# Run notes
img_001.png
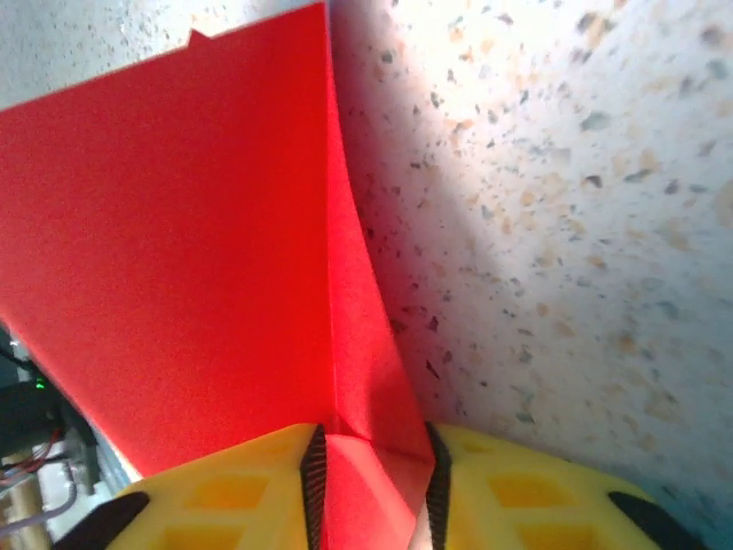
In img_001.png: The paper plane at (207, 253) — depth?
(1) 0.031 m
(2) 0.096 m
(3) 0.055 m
(2)
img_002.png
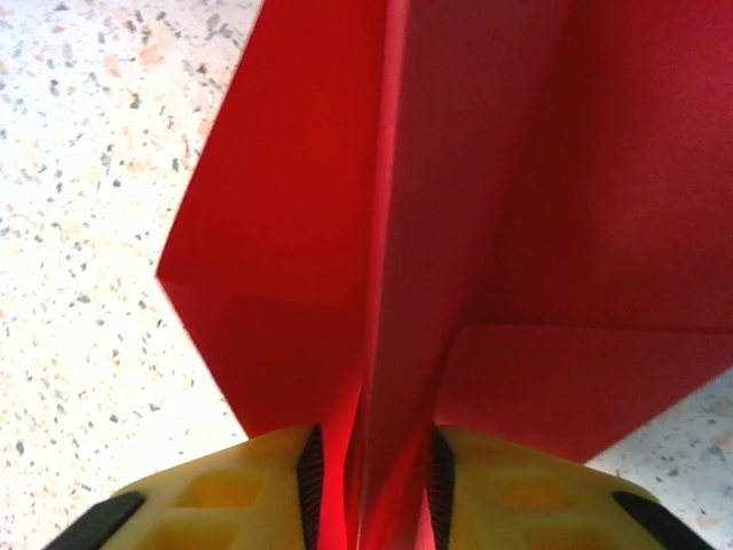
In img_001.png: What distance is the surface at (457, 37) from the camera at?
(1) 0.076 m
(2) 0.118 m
(1)
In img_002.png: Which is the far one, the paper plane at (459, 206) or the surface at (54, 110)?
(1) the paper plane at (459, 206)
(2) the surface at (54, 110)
(2)
